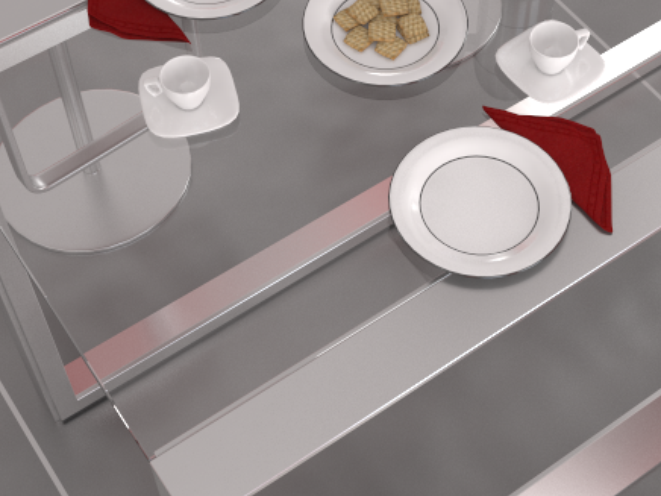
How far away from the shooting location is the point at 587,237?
5.14 ft

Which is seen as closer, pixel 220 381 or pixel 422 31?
pixel 220 381

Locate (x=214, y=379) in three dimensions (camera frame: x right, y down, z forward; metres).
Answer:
(-0.13, 0.14, 1.48)

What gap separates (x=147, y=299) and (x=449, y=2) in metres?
0.57

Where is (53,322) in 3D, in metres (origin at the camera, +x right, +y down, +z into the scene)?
(-0.54, 0.14, 2.67)

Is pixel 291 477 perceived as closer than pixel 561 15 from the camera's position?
No

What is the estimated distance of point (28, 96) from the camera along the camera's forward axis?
1698 millimetres

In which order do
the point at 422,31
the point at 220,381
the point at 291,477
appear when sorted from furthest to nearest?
the point at 291,477 > the point at 422,31 > the point at 220,381

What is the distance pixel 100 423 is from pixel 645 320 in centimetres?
106

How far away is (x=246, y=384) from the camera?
1477mm

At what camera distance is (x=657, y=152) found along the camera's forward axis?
1.63 metres

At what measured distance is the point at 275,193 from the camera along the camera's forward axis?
63.4 inches

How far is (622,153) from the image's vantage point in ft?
5.34

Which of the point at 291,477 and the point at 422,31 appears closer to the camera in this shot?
the point at 422,31

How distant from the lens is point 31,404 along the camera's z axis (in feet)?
8.47

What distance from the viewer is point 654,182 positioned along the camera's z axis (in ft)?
5.26

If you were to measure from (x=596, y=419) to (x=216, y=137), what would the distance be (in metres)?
1.18

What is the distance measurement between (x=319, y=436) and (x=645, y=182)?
0.50 m

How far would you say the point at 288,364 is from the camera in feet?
4.88

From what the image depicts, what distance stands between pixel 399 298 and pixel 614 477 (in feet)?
3.54

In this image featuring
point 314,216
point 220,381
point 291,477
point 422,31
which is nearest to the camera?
point 220,381

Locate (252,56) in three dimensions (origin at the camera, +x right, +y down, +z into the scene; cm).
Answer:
(-10, -25, 172)

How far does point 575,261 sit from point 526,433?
40.6 inches
